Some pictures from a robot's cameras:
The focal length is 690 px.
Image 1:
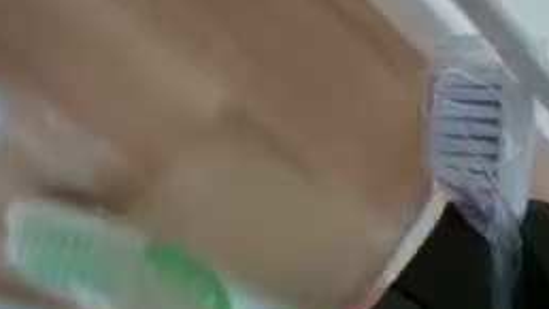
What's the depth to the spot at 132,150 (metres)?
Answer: Roughly 0.177 metres.
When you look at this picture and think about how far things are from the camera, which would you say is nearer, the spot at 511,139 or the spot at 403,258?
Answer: That would be the spot at 511,139.
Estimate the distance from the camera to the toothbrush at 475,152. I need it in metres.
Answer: That's 0.094 metres.
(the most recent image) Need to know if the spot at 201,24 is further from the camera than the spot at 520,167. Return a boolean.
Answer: true
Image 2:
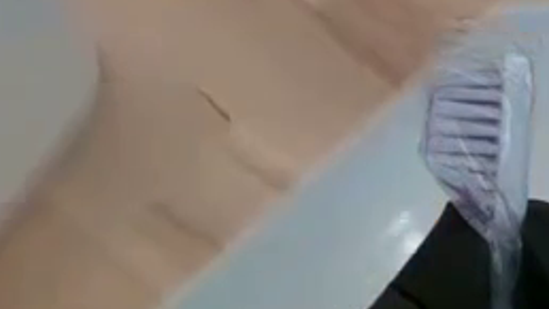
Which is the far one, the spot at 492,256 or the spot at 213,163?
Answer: That would be the spot at 213,163.
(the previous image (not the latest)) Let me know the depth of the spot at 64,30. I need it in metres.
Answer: Approximately 0.163 metres.
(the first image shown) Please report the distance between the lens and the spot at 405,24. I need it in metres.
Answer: Close to 0.181 metres.
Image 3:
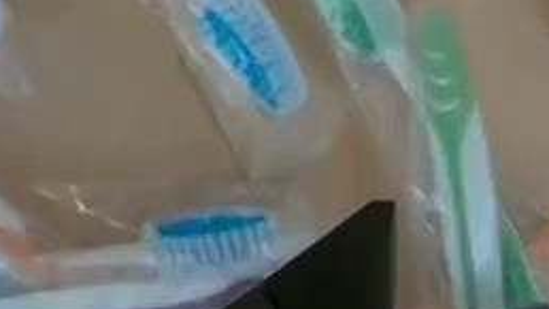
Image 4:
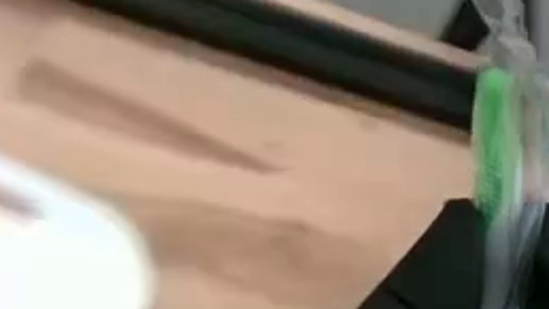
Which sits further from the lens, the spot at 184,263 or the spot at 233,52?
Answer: The more distant is the spot at 233,52.
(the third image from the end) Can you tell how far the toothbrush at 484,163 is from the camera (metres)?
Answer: I'd say 0.095 metres.
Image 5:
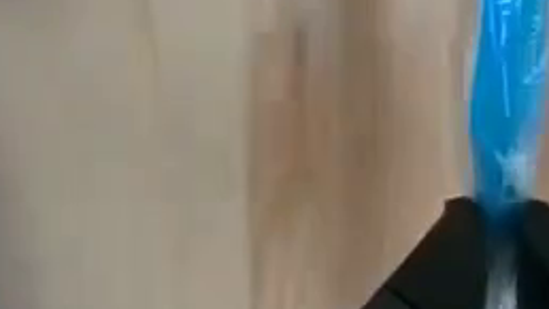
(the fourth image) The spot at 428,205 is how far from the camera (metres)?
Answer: Roughly 0.289 metres from the viewpoint.
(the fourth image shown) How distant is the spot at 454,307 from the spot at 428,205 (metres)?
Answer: Close to 0.226 metres.
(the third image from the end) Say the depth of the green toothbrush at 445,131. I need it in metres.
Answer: Roughly 0.166 metres from the viewpoint.
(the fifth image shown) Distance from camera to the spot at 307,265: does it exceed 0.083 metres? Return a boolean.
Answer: true
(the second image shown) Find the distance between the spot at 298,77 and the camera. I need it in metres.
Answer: Approximately 0.226 metres.
